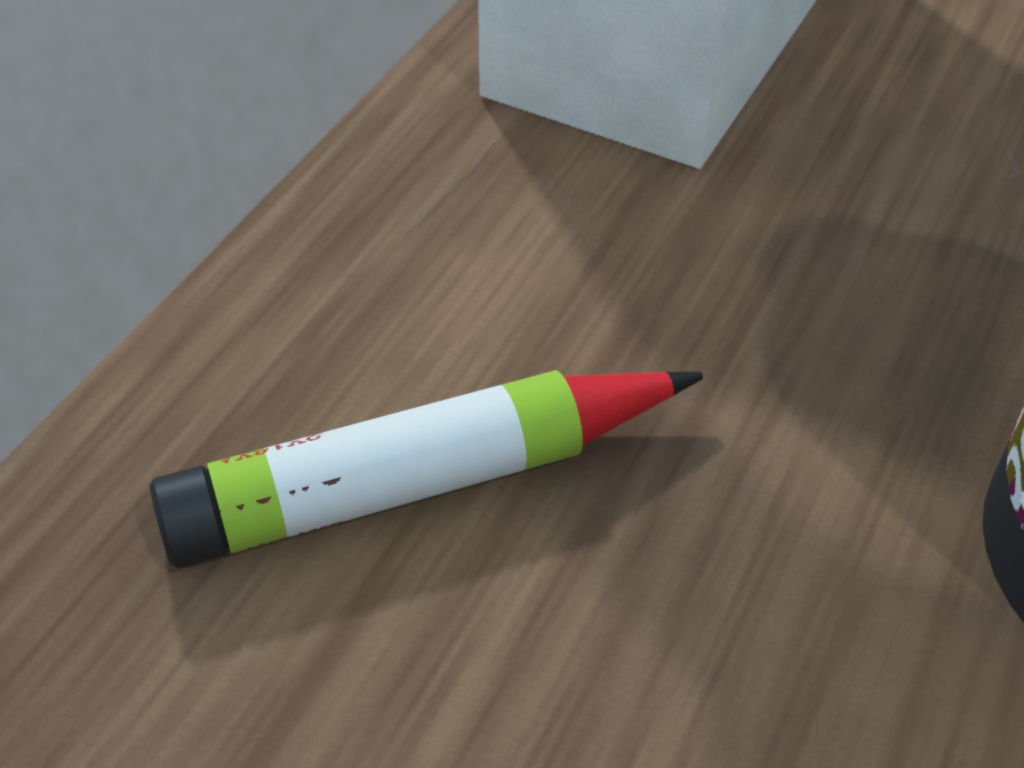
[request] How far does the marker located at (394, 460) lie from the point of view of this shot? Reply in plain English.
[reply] Approximately 22.3 centimeters.
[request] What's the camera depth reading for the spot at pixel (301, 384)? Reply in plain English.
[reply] Its depth is about 25.2 centimeters.
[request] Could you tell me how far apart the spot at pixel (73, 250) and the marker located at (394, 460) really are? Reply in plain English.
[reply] Around 63.0 centimeters, point to point.
